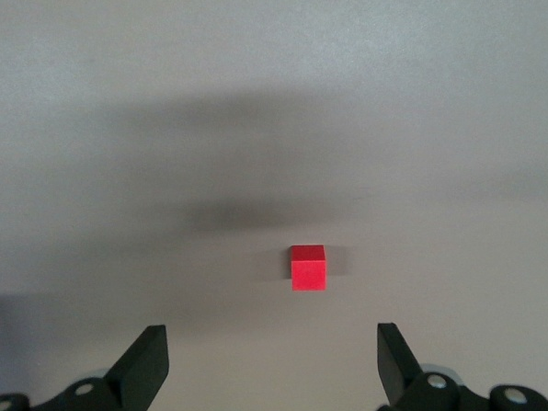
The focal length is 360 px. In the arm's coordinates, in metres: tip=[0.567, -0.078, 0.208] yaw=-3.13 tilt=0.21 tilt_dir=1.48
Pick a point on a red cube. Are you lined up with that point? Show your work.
Red cube: at (307, 258)
Going straight down, the gripper lands at: (287, 190)
Gap right in the picture ~ 0.020 m
Gap up in the picture ~ -0.065 m
Picture right, in the arm's axes = (cos(yaw), sin(yaw)) = (cos(-3.13), sin(-3.13)) = (-1.000, -0.012)
Picture up, in the arm's axes = (-sin(yaw), cos(yaw)) = (0.012, -1.000)
Move = gap right * picture right + gap up * picture up = 0.020 * (-1.000, -0.012) + (-0.065) * (0.012, -1.000) = (-0.021, 0.065) m
Target = tip + move = (0.567, -0.078) + (-0.021, 0.065) = (0.546, -0.013) m
Length of the move = sqrt((-0.021)**2 + 0.065**2) = 0.068 m
Lined up (within 0.02 m)? 0.068 >= 0.02, so no
